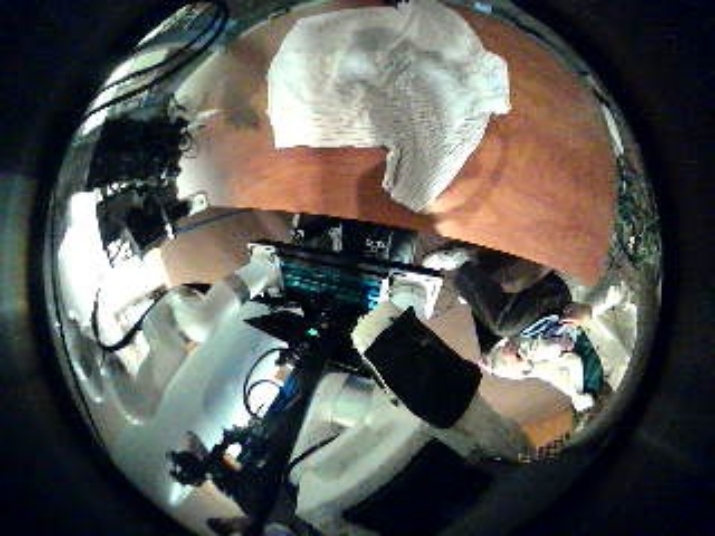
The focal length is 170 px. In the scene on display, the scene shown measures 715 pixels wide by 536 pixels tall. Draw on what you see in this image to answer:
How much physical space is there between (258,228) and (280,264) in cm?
117.9

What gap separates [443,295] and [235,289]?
1.24 meters

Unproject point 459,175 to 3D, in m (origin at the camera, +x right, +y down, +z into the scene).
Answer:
(0.177, -0.146, 0.228)

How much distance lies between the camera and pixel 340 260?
43.7 centimetres

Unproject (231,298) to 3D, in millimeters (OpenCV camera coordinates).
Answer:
(-319, 91, 379)

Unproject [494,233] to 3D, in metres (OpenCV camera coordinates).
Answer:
(0.257, -0.055, 0.242)

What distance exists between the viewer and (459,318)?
1.17 m

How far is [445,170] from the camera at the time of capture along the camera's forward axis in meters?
0.22

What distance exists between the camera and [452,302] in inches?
44.42

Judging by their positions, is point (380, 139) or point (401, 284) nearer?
point (380, 139)

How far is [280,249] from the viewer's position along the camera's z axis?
0.48m

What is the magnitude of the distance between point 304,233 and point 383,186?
30.0cm

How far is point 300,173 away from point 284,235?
1.16 meters

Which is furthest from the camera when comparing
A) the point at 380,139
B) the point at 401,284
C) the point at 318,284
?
the point at 318,284

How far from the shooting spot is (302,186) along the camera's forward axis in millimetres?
324

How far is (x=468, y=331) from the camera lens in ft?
3.90

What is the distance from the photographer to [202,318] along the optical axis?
303 mm

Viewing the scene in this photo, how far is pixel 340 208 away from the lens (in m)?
0.32

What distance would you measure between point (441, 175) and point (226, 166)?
0.53m

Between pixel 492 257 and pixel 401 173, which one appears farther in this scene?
pixel 492 257

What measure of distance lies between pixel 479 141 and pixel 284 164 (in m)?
0.36

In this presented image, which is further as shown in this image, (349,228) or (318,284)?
(349,228)

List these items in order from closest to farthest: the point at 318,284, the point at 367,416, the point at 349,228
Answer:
the point at 367,416 → the point at 318,284 → the point at 349,228
